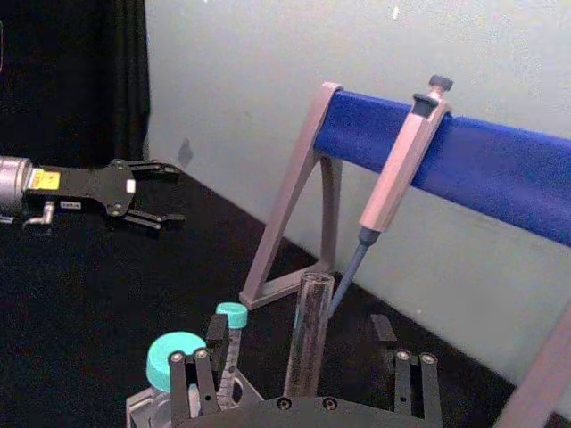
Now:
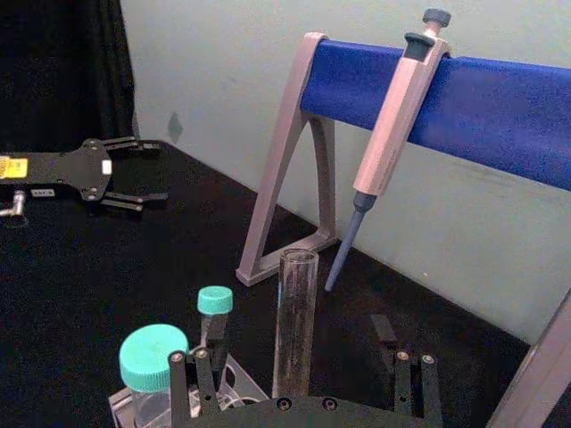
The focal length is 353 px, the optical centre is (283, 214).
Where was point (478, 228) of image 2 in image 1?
[470, 270]
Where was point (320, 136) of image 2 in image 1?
[328, 175]
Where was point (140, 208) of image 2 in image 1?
[159, 226]
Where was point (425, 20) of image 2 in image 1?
[431, 83]
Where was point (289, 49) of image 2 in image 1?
[304, 92]
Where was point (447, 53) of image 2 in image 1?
[448, 113]
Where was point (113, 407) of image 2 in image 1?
[130, 409]
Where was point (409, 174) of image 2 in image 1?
[409, 215]
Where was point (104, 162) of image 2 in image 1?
[129, 182]
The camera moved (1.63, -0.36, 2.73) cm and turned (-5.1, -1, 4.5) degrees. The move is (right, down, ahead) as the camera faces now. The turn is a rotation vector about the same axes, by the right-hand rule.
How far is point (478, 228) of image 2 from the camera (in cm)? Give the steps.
In image 1: (470, 270)
Lens distortion: small
With the camera's turn undone = (470, 270) rotated by (5.1, 1, -4.5) degrees = (479, 224)
Parallax in y = 224 - 228 = -4 px, too small to triangulate
Depth by eye ≈ 38.4 cm
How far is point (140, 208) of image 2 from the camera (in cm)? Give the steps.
In image 1: (159, 226)
Lens distortion: small
With the camera's turn undone = (159, 226) rotated by (5.1, 1, -4.5) degrees = (166, 204)
Parallax in x = 166 - 140 = 26 px
Pixels from centre = 166 - 283 = -117 px
Depth = (focal length * move right - pixels from centre * move ahead) / parallax = (353 * 1.63 - (-117) * 2.73) / 26 = (575.39 - (-319.41)) / 26 = 894.8 / 26 = 34.4 cm
